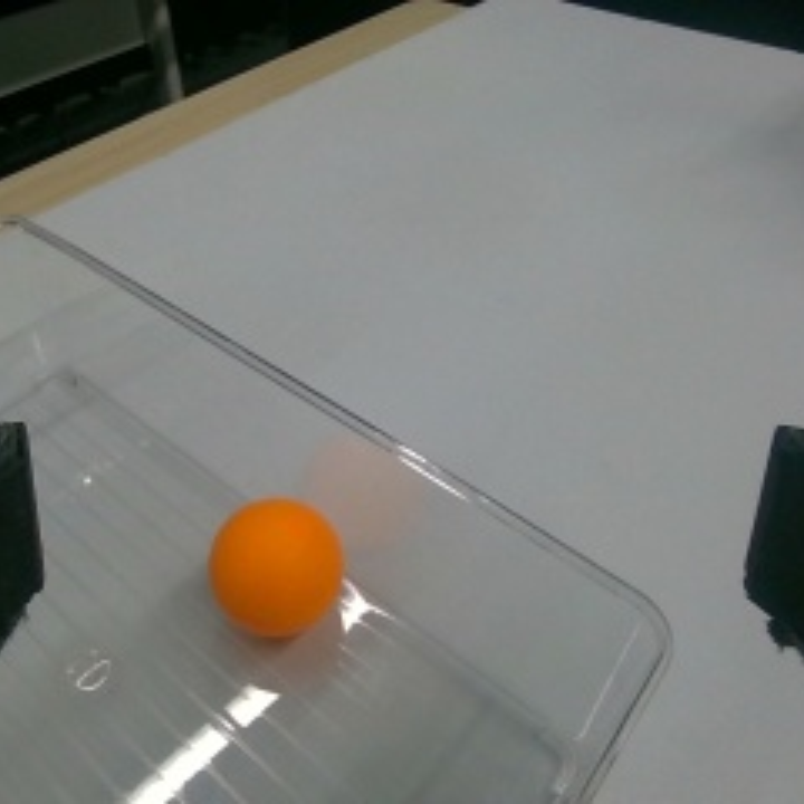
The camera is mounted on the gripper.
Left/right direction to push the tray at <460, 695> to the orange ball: left.
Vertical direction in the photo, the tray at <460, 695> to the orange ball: up.
